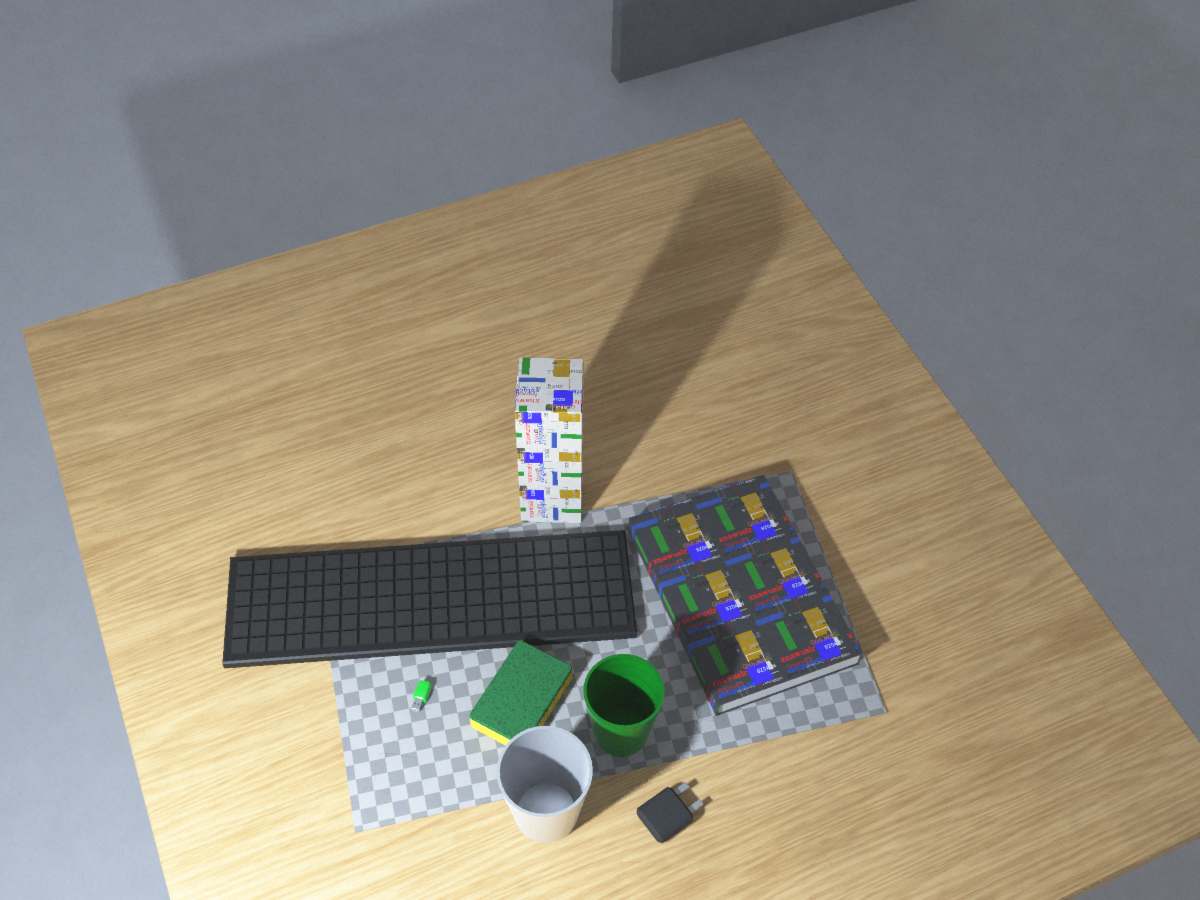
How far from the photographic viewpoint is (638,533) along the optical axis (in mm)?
1522

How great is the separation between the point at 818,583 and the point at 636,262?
527 mm

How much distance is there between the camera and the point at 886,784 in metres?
1.386

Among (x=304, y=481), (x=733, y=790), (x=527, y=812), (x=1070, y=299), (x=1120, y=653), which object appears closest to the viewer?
(x=527, y=812)

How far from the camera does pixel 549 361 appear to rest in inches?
56.19

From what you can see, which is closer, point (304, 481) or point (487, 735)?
point (487, 735)

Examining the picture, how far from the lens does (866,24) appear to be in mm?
3133

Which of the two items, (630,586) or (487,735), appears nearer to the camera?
(487,735)

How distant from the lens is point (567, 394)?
140.2 cm

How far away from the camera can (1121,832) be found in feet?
4.464

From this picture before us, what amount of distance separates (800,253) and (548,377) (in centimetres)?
53.5

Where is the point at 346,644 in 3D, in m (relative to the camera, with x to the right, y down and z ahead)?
(-0.265, 0.204, 1.446)

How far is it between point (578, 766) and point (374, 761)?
0.718ft

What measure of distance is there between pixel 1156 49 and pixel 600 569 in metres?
2.270

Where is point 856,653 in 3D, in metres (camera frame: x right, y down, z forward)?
(0.267, 0.212, 1.440)

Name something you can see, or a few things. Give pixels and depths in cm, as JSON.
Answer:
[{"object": "box", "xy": [550, 438], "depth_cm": 142.6}, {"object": "cup", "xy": [545, 781], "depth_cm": 137.2}]

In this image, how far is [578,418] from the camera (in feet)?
4.582

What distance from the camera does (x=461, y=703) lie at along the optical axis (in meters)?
1.428
